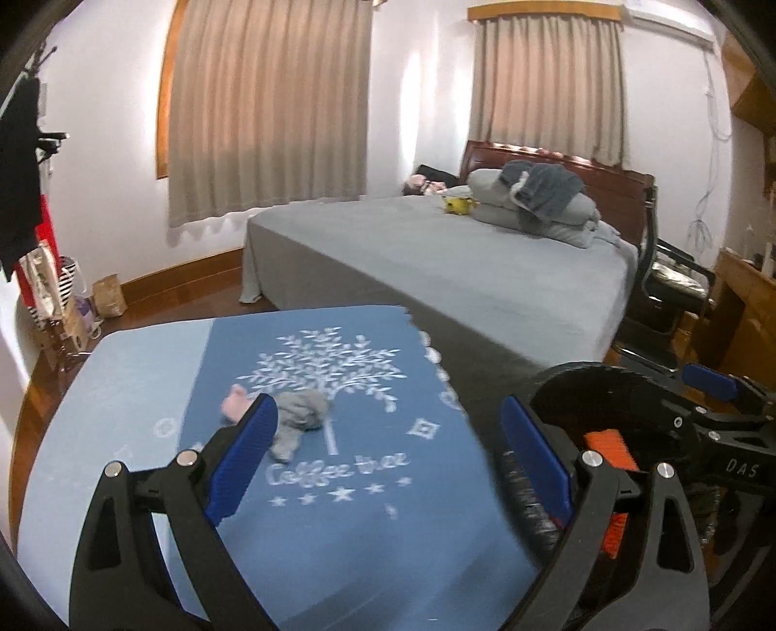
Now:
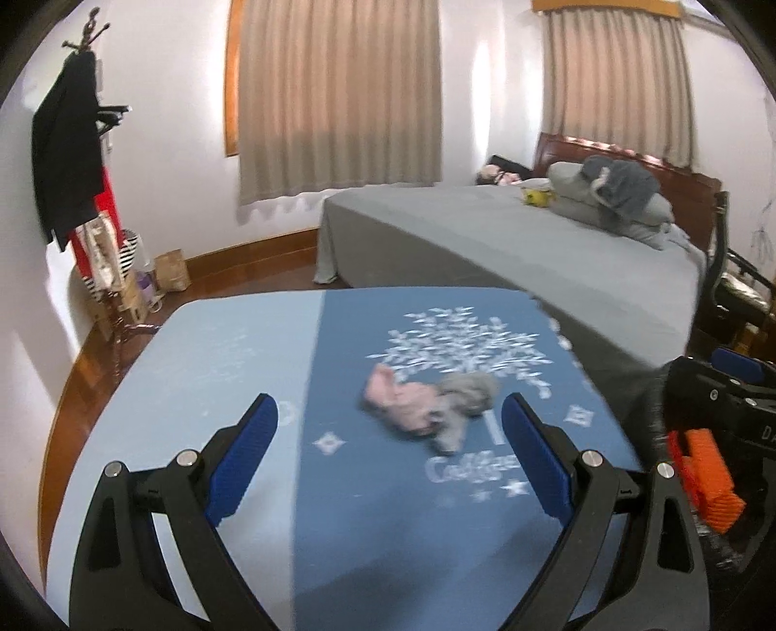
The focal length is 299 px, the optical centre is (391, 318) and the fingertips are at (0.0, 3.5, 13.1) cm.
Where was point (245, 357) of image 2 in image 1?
[147, 381]
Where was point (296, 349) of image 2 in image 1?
[184, 373]
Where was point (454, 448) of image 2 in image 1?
[285, 456]
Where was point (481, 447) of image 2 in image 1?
[315, 457]
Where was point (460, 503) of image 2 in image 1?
[290, 504]
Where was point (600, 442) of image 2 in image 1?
[444, 454]
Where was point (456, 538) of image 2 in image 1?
[283, 532]
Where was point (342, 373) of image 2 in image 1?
[215, 393]
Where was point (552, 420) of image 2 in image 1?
[394, 433]
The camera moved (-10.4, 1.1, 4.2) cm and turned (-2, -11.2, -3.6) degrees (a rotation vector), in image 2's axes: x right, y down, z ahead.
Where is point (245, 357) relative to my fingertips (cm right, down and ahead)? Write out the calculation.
In image 1: (147, 381)
Lens distortion: too large to triangulate
Depth ~ 32.2 cm
Right of the camera ~ -17.2 cm
Down from the camera ~ 4.6 cm
From the fingertips = (right, down, depth) - fingertips = (-17.2, 4.6, 32.2) - (0.0, 3.5, 13.1) = (-17.2, 1.1, 19.1) cm
Would closing now pinch that exact spot? no
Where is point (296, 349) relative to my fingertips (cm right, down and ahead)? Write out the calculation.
In image 1: (184, 373)
Lens distortion: too large to triangulate
Depth ~ 33.7 cm
Right of the camera ~ -11.1 cm
Down from the camera ~ 3.6 cm
From the fingertips = (right, down, depth) - fingertips = (-11.1, 3.6, 33.7) - (0.0, 3.5, 13.1) = (-11.1, 0.1, 20.6) cm
Would closing now pinch that exact spot? no
